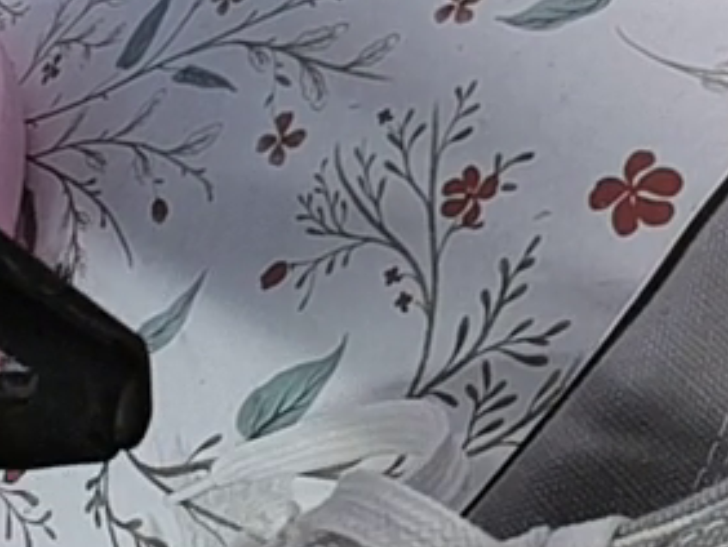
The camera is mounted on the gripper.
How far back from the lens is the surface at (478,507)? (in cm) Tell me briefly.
The range from the camera to the surface at (478,507) is 12.2 centimetres.
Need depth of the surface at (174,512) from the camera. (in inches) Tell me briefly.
Looking through the camera, the surface at (174,512) is about 7.6 inches away.
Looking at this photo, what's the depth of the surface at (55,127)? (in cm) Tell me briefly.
The z-distance from the camera to the surface at (55,127) is 27.9 centimetres.
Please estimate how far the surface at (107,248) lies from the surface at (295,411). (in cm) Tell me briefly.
From the surface at (107,248) to the surface at (295,411) it is 8.7 centimetres.
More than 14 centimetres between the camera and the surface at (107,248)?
yep
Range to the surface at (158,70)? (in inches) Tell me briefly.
From where the picture was taken, the surface at (158,70) is about 10.0 inches away.
